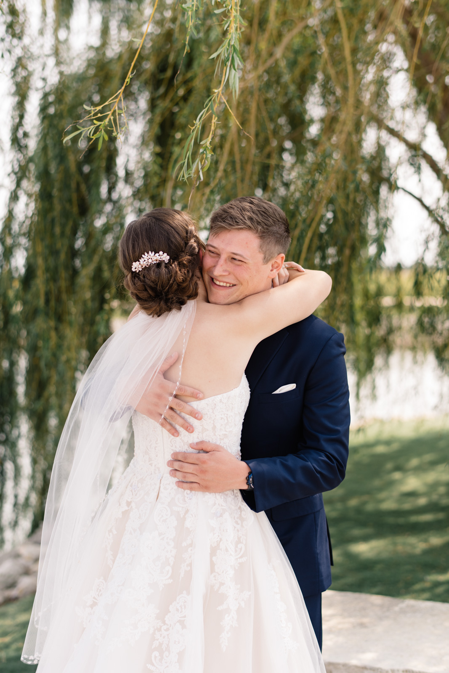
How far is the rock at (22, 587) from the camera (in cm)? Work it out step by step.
Opposite edges: (3, 593), (37, 580)
Physical size: about 22.4 cm
Size in pixels = sqrt((37 - 3)^2 + (593 - 580)^2) = 36 px
Focal length: about 590 px
Depth = focal length * physical size / size in pixels = 590 * 22.4 / 36 = 367.1 cm
